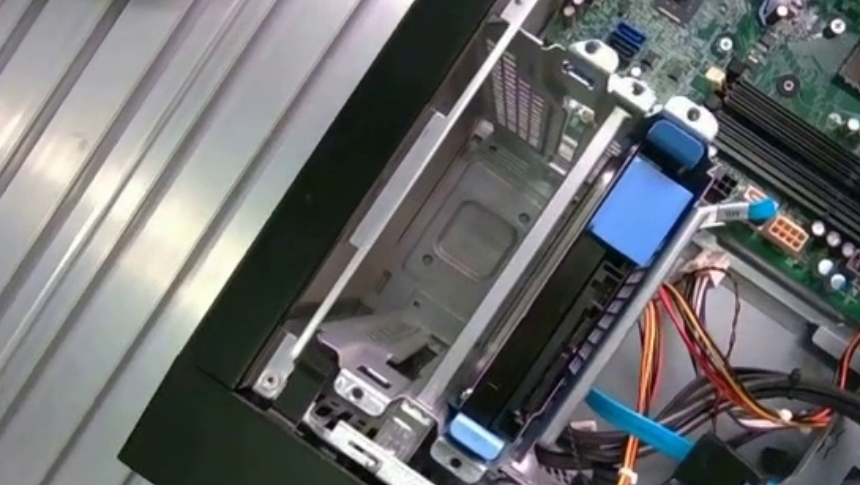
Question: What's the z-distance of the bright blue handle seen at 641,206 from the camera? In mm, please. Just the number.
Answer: 185

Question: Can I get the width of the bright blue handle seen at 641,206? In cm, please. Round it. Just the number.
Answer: 2

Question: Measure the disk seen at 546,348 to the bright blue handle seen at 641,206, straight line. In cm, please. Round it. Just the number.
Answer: 5

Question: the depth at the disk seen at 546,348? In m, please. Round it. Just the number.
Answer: 0.19

